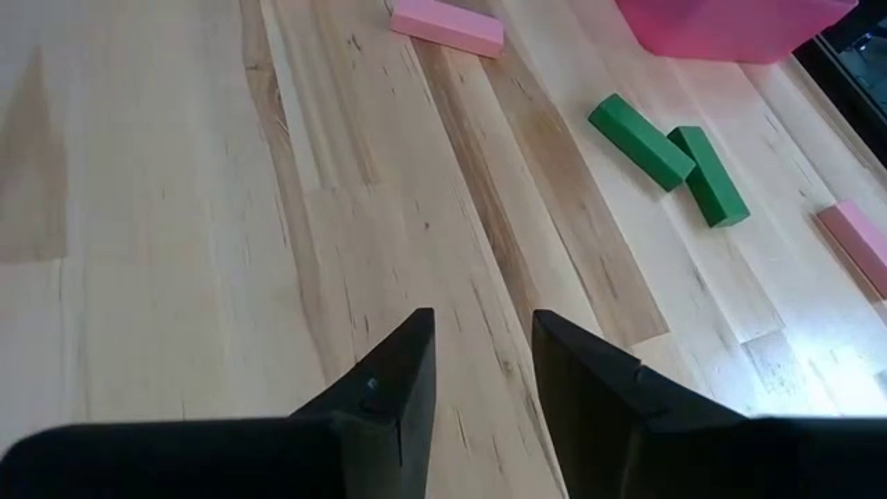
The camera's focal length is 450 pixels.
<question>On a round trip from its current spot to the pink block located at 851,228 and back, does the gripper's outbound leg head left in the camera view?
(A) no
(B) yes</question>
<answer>(A)</answer>
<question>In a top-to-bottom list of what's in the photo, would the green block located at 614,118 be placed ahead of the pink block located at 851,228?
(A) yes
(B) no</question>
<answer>(A)</answer>
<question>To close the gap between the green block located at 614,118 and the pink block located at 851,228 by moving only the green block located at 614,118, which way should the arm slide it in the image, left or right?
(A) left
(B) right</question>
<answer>(B)</answer>
